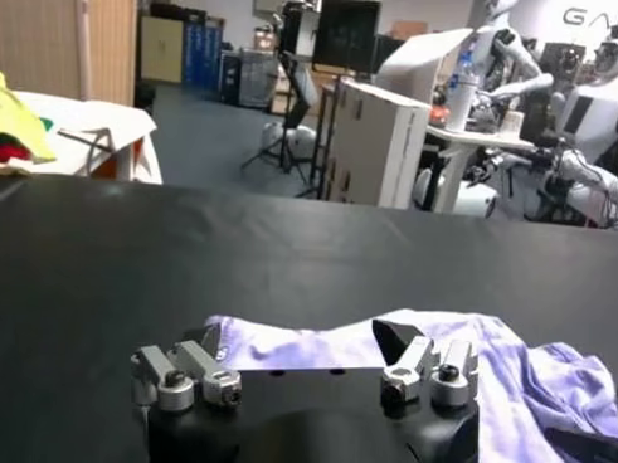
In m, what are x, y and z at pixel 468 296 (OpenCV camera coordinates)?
(0.173, 0.070, 0.460)

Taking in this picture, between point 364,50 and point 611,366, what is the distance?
1982 mm

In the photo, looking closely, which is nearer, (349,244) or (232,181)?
(349,244)

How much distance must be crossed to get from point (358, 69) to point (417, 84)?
53.8 centimetres

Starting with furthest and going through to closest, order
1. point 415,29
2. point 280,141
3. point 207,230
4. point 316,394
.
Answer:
point 415,29
point 280,141
point 207,230
point 316,394

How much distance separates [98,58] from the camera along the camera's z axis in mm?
1912

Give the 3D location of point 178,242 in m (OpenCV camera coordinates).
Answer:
(-0.149, 0.012, 0.461)

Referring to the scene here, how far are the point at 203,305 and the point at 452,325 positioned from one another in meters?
0.208

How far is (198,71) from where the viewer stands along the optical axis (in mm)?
6862

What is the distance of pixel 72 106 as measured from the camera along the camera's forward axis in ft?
3.207

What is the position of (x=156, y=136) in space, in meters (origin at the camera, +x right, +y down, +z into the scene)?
(-1.479, -0.920, 3.910)

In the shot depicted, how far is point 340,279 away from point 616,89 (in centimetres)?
200.7

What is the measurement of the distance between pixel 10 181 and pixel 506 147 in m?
1.562

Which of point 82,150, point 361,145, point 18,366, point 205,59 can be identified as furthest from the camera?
point 205,59

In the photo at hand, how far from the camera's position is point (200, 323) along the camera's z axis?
342mm

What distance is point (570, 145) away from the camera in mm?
1652

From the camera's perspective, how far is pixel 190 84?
22.759 ft

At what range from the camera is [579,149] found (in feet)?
6.365

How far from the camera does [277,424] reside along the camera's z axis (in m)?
0.136

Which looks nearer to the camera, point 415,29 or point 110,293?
point 110,293

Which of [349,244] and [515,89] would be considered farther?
[515,89]

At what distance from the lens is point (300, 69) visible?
11.366 ft

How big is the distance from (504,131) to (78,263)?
149.2cm
